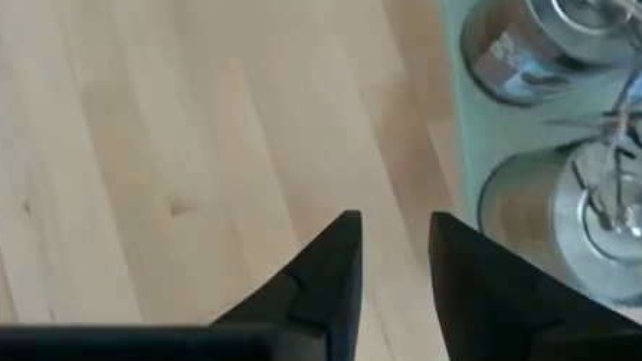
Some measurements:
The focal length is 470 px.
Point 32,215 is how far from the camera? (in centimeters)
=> Estimated at 41.1 cm.
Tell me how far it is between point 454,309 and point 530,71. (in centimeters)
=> 17.7 cm
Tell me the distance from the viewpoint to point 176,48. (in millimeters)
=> Its depth is about 418 mm.
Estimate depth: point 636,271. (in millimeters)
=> 190 mm, roughly.
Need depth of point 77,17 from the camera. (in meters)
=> Close to 0.419 m.
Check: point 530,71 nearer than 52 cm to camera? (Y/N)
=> Y
